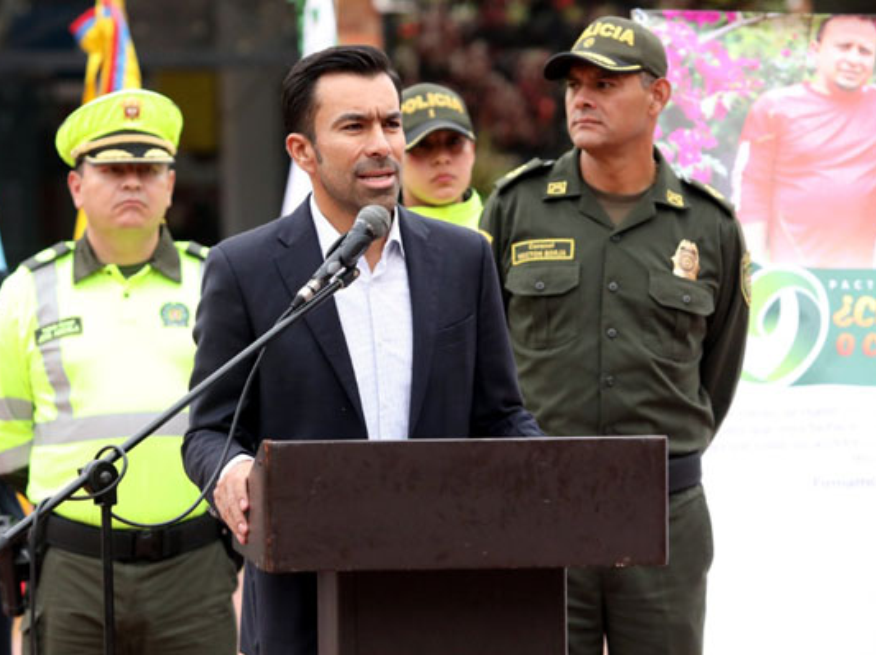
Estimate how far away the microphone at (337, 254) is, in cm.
684.8
